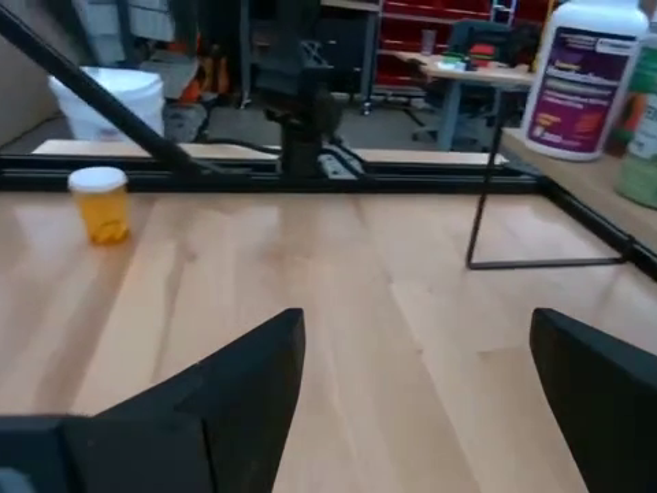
Question: Were the photo printed and hung upside down on a wall, which of the white bottle located at x=596, y=28 or the white cap located at x=100, y=178 would be seen nearer the floor?
Options: the white bottle | the white cap
Answer: the white bottle

Question: To separate the white bottle located at x=596, y=28 from the white cap located at x=100, y=178 by inserting the gripper between them, on which side of the white bottle located at x=596, y=28 does it enter in the image, left or right?
Options: left | right
Answer: left

Question: If someone at the camera is told to take the rightmost of the two, which do they pick, the white bottle located at x=596, y=28 or the white cap located at x=100, y=178?
Options: the white bottle | the white cap
Answer: the white bottle

